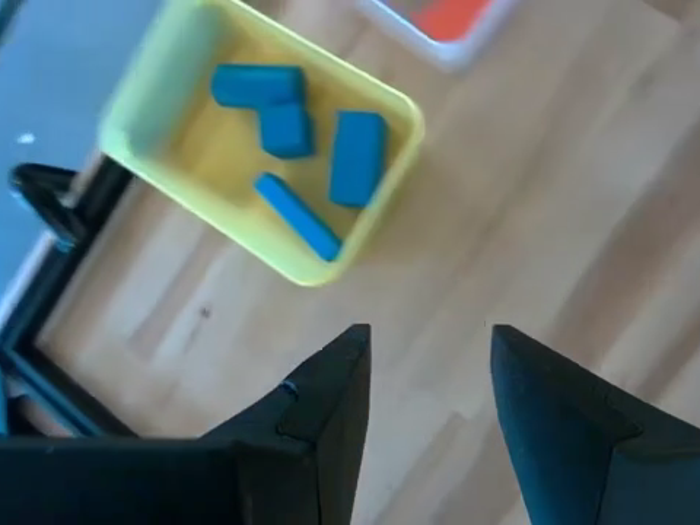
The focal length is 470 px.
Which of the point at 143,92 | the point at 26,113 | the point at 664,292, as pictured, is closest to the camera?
the point at 664,292

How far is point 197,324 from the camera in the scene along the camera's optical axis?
365 mm

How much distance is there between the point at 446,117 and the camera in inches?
12.61

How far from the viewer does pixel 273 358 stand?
1.146ft

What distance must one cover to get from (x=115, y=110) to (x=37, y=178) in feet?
0.35

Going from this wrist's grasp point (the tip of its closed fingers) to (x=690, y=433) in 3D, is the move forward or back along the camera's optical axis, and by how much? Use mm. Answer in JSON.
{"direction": "back", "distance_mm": 50}

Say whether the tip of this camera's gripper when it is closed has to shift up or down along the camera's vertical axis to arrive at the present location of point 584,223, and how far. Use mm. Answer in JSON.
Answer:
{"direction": "up", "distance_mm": 45}

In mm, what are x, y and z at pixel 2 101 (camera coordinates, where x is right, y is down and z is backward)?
(-1000, -466, -1463)

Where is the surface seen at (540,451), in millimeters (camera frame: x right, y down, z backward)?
(33, 32, -77)

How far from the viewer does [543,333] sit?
300 mm

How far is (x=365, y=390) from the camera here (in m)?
0.09

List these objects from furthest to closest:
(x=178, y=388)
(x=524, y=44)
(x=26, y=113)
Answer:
(x=26, y=113)
(x=178, y=388)
(x=524, y=44)

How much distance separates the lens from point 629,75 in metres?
0.29

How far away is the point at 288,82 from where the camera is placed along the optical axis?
1.056 ft

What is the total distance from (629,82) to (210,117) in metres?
0.29

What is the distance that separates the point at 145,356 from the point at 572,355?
1.025 ft

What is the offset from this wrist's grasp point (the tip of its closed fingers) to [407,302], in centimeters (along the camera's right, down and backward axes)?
(1.9, 0.8, -21.6)

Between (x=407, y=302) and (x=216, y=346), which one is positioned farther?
(x=216, y=346)

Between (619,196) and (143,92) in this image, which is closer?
(619,196)

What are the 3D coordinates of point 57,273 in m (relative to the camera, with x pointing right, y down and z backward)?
(-0.227, 0.009, -0.389)

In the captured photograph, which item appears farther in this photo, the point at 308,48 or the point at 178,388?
the point at 178,388

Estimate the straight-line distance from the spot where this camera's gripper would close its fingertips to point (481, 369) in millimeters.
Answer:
220

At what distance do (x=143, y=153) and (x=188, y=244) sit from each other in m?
0.07

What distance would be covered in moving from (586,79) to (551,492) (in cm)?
29.9

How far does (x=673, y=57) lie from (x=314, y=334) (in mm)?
301

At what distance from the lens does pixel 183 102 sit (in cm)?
36.5

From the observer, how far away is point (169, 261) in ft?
1.22
